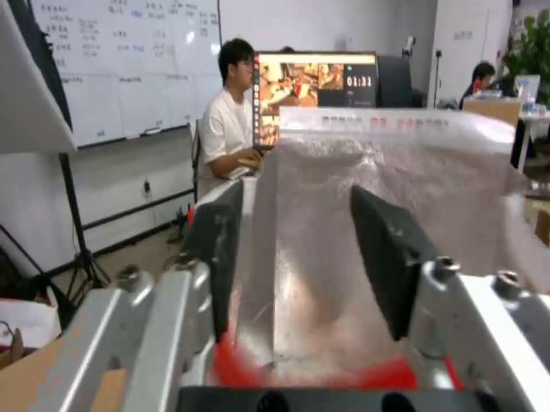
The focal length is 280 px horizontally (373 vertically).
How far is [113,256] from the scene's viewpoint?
8.580 ft

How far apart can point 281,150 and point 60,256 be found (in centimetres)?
279.8

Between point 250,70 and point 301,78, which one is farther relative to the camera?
point 250,70

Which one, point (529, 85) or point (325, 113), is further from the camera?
point (529, 85)

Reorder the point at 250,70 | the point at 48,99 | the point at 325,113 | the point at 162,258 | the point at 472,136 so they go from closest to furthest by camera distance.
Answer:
the point at 472,136 < the point at 325,113 < the point at 48,99 < the point at 250,70 < the point at 162,258

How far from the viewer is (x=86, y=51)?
2212mm

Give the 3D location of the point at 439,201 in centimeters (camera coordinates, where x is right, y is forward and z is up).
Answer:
(18.3, 30.7, 0.6)

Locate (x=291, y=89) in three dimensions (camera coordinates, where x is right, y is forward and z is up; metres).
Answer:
(0.089, 1.417, 0.452)

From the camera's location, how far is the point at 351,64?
54.77 inches

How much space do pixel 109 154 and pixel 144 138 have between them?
351 mm

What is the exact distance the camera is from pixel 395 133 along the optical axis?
1.137 ft

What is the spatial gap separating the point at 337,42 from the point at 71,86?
12.472ft

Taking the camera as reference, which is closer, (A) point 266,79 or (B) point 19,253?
(A) point 266,79

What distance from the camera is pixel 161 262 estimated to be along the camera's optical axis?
2514 millimetres

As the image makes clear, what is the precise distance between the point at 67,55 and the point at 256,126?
1.766 metres

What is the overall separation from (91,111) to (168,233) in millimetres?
1142

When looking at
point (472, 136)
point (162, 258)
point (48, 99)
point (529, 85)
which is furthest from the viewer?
point (529, 85)

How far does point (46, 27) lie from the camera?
201.2 centimetres

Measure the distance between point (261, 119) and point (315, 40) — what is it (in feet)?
10.924

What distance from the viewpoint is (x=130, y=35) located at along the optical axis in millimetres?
2435

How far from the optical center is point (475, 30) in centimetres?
463.8

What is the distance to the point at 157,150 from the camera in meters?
2.912

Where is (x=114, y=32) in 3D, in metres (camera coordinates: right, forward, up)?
(-1.353, 2.334, 1.116)
